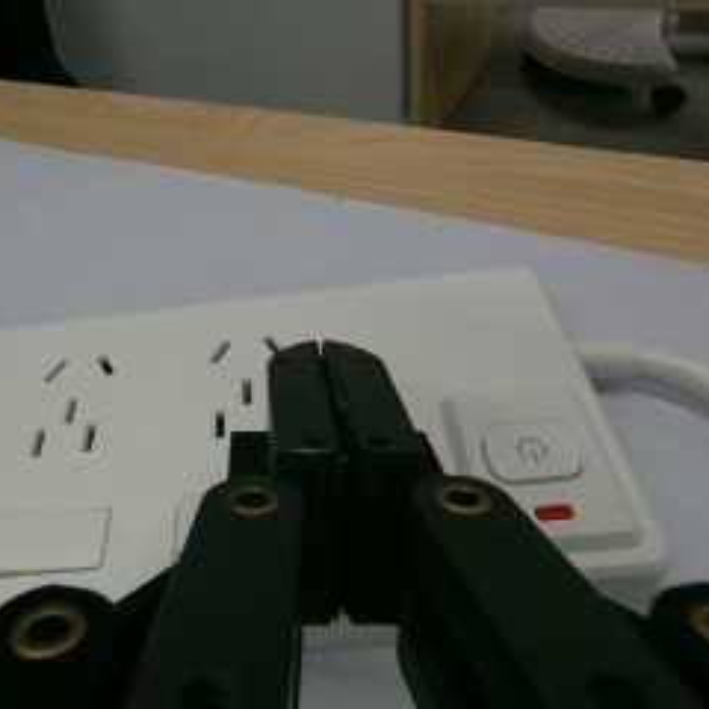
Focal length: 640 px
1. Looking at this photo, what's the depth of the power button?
Roughly 12.7cm.
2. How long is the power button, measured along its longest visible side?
I'd put the power button at 1.8cm.
